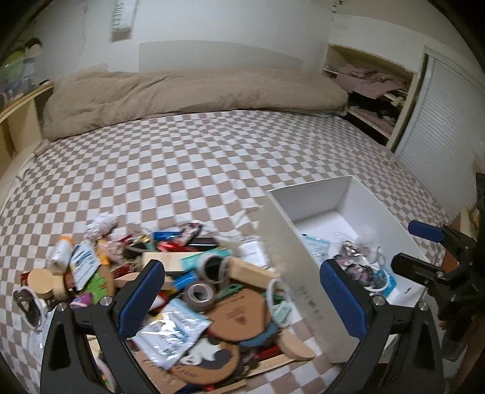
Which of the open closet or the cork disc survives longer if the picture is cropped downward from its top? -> the cork disc
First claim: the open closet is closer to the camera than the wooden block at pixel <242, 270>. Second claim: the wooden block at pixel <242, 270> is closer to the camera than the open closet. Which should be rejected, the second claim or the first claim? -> the first claim
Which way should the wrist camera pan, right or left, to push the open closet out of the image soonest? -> left
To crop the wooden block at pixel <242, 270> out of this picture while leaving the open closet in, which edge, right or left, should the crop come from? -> left
